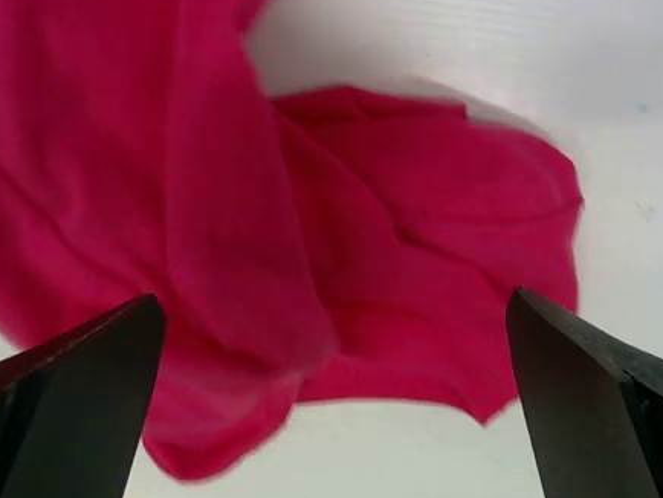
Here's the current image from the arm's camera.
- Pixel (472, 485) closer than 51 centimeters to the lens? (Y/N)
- Y
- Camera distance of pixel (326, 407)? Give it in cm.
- 27.4 centimeters
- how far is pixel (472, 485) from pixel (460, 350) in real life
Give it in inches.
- 4.1 inches
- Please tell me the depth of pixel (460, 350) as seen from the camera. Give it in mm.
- 246 millimeters
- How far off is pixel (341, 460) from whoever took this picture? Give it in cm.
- 29.2 centimeters
